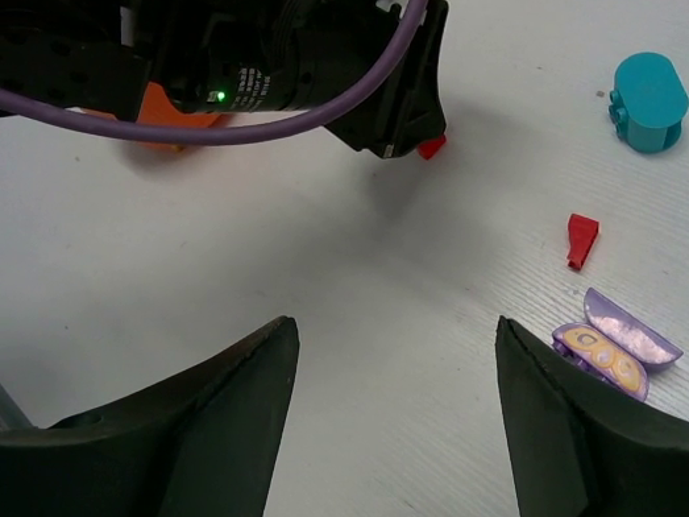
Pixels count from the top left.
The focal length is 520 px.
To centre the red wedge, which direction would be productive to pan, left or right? right
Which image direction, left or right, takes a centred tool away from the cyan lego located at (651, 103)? left
